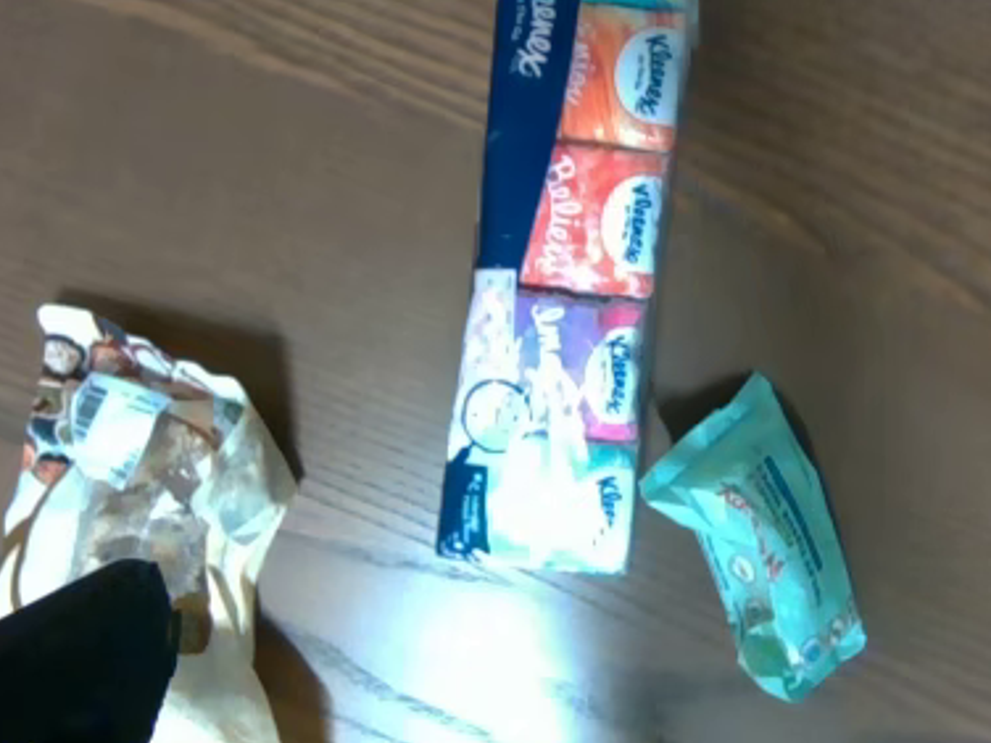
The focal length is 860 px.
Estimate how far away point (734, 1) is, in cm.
37.9
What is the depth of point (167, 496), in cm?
34.0
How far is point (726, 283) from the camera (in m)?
0.381
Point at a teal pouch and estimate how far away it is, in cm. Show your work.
Location: (734, 483)
Edges: (699, 428), (837, 665)
Span in pixels = √((837 - 699)² + (665 - 428)²) = 274 px
True span ≈ 11.4 cm
Depth = focal length × true span / span in pixels = 860 × 11.4 / 274 = 35.8 cm
